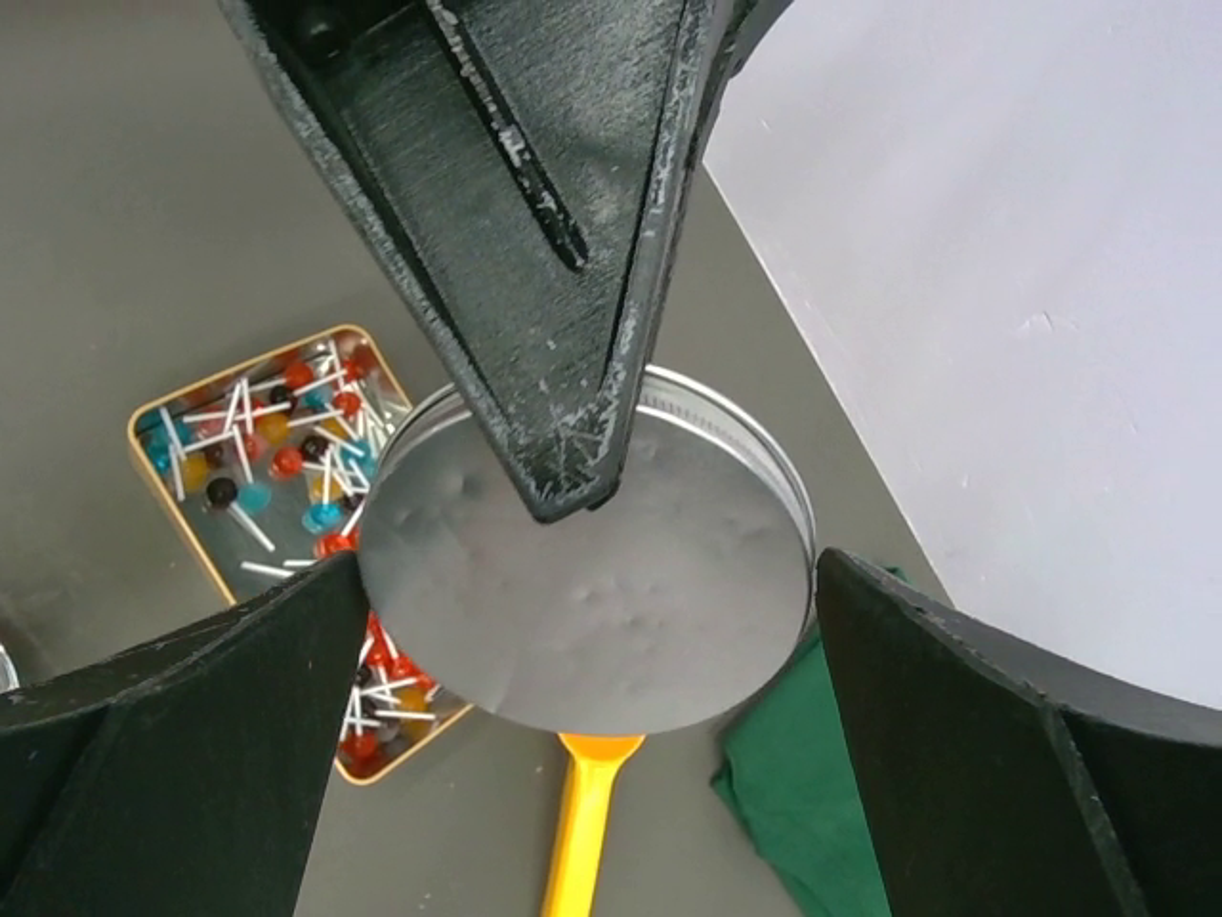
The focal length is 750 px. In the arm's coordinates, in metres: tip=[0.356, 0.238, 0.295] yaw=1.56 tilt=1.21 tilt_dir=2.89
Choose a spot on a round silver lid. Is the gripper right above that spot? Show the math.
Round silver lid: at (634, 616)
Spot straight below the gripper: (592, 566)
Error right in the picture: about -0.001 m
Error up in the picture: about -0.010 m
Picture right, in the arm's axes = (cos(yaw), sin(yaw)) = (cos(1.56), sin(1.56)) = (0.011, 1.000)
Picture up, in the arm's axes = (-sin(yaw), cos(yaw)) = (-1.000, 0.011)
Move = error right * picture right + error up * picture up = -0.001 * (0.011, 1.000) + (-0.010) * (-1.000, 0.011) = (0.010, -0.001) m
New position = tip + move = (0.356, 0.238) + (0.010, -0.001) = (0.366, 0.237) m
Length of the move = sqrt(0.010^2 + (-0.001)^2) = 0.010 m
Lined up (within 0.02 m)? 0.010 < 0.02, so yes
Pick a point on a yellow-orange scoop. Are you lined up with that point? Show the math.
Yellow-orange scoop: at (600, 755)
Spot straight below the gripper: (592, 566)
Error right in the picture: about 0.152 m
Error up in the picture: about -0.063 m
Picture right, in the arm's axes = (cos(yaw), sin(yaw)) = (cos(1.56), sin(1.56)) = (0.011, 1.000)
Picture up, in the arm's axes = (-sin(yaw), cos(yaw)) = (-1.000, 0.011)
Move = error right * picture right + error up * picture up = 0.152 * (0.011, 1.000) + (-0.063) * (-1.000, 0.011) = (0.065, 0.151) m
New position = tip + move = (0.356, 0.238) + (0.065, 0.151) = (0.421, 0.389) m
Length of the move = sqrt(0.065^2 + 0.151^2) = 0.164 m
Lined up (within 0.02 m)? 0.164 >= 0.02, so no
